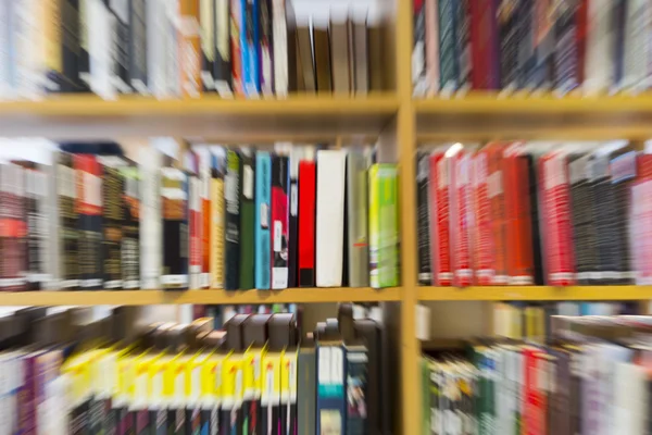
Please compute the straight-line distance between the green book located at 247,219 and the blue book located at 263,220. Round it. Answer in a sentence. As the crow flies, the green book located at 247,219 to the blue book located at 263,220 is 3 centimetres.
How much distance separates the camera from the black book located at 232,222? Round it. Answer in a sentence. The depth of the black book located at 232,222 is 65 centimetres.
What distance separates the green book located at 247,219 from the camera? Round it. Answer in a sentence. In this image, the depth of the green book located at 247,219 is roughly 66 centimetres.
Quick one: depth of the white book located at 150,218? Round it. Answer in a sentence. The camera depth at the white book located at 150,218 is 66 centimetres.
What distance is the orange book located at 517,216 from the camera at? Round it. Answer in a sentence. The orange book located at 517,216 sits 66 centimetres from the camera.
